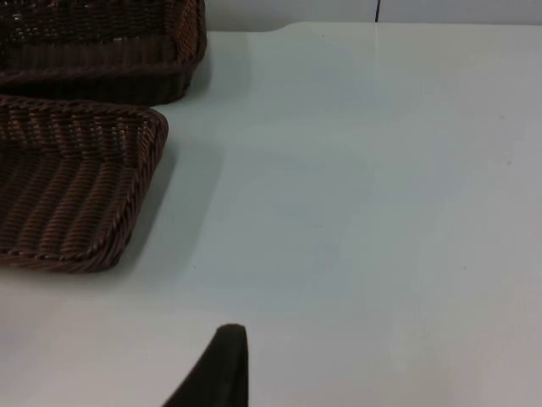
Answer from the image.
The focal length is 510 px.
Input: The point at column 348, row 189 nearer to the lens than the point at column 339, row 38? (Y/N)
Output: Y.
Input: How far is the point at column 200, row 203 from where the picture was taken?
Output: I'd estimate 52.0 cm.
Input: What is the distance between the camera and the point at column 123, row 23?
Output: Maybe 68.3 cm.
Input: Where along the depth axis is the point at column 111, row 203, counting from the camera?
Output: It's 50.5 cm away.
